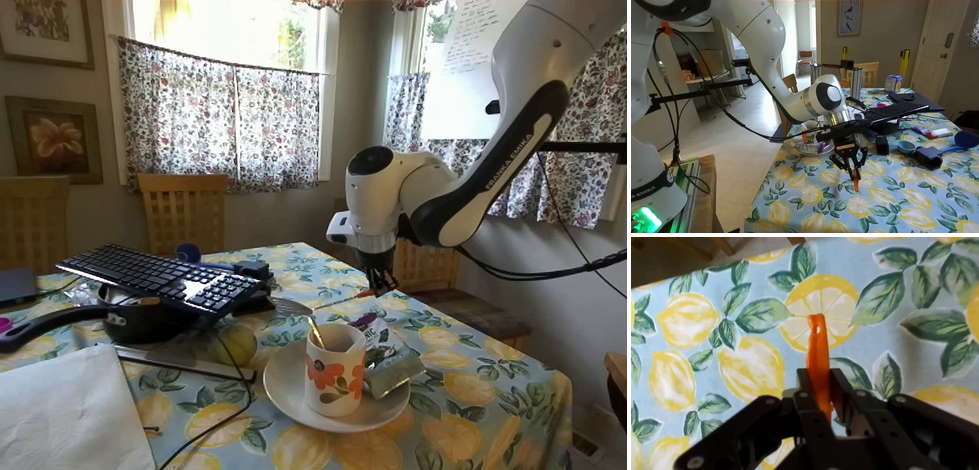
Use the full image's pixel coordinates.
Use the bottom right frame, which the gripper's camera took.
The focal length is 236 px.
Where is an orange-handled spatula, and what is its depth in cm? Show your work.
Position in the image: (818, 359)
Opposite edges: (807, 369), (829, 367)
Apparent size = √((829 - 807)² + (369 - 367)²) = 22 px
True size ≈ 1.5 cm
Distance from the camera = focal length · true size / apparent size = 236 · 1.5 / 22 = 16.1 cm
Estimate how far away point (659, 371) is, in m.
0.294
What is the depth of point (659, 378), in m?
0.293
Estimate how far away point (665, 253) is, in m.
1.361
